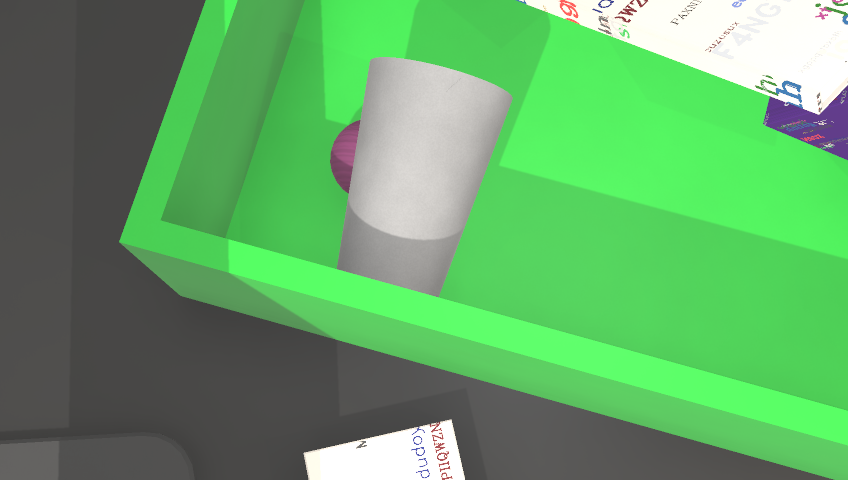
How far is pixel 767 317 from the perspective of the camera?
0.565 meters

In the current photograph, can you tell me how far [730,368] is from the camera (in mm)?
559

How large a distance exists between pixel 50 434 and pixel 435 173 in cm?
24.4

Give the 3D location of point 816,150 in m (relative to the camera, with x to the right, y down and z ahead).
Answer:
(0.213, -0.049, 0.587)

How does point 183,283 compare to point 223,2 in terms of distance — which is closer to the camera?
point 223,2

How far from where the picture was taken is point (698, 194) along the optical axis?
0.581m

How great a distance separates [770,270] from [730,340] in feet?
0.145

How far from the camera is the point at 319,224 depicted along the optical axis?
576 mm

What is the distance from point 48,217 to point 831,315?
1.370ft

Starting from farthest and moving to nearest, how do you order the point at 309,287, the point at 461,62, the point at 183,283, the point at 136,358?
the point at 461,62 → the point at 136,358 → the point at 183,283 → the point at 309,287

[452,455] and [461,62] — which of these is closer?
[452,455]

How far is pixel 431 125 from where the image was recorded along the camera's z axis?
48.5cm

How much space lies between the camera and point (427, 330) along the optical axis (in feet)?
1.480

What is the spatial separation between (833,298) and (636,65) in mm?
163

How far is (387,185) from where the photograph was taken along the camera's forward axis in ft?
1.604

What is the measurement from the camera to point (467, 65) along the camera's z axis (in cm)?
59.8

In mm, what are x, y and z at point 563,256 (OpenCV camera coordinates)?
(74, 9, 573)
